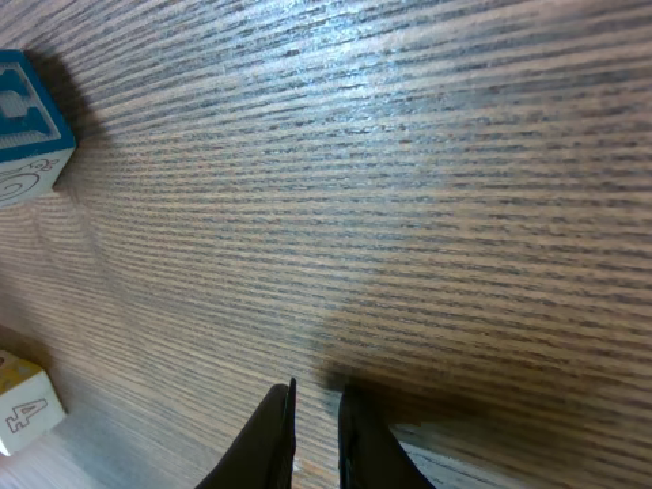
The camera sees the spot at column 79, row 228 at a depth of 0.135 metres.
For the spot at column 205, row 34 versus the spot at column 640, row 156, the deeper object is the spot at column 205, row 34.
The spot at column 257, row 76 has a depth from the camera of 0.077 metres.
The distance between the lens and the spot at column 102, row 37 is 0.095 metres.
The spot at column 393, row 395 appears at a camera distance of 0.090 metres.
The spot at column 128, row 162 appears at a camera distance of 0.108 metres.
